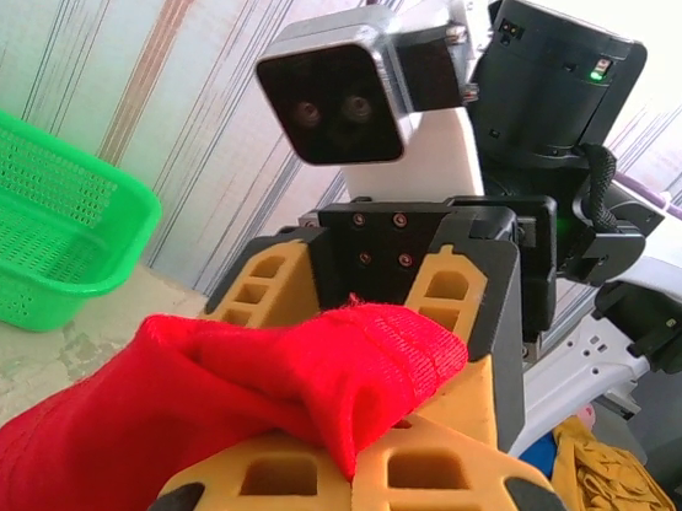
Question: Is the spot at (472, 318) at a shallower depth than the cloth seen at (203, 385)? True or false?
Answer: False

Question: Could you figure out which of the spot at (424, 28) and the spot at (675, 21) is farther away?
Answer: spot at (675, 21)

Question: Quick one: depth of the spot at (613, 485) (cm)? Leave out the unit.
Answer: 73

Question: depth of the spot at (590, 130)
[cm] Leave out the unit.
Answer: 22

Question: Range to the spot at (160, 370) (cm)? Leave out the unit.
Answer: 8

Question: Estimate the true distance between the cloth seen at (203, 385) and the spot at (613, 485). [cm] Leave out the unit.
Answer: 86

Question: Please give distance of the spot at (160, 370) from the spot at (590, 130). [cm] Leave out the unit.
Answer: 22

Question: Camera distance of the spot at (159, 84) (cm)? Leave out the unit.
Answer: 64

